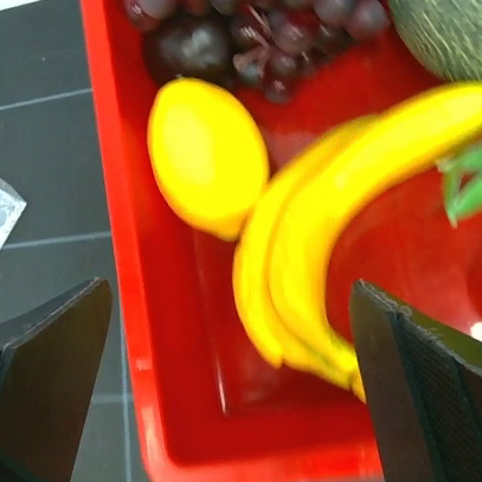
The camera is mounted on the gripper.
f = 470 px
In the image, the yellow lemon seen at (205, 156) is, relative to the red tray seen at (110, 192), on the right.
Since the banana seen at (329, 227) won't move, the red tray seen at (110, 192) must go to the right in the image to meet it.
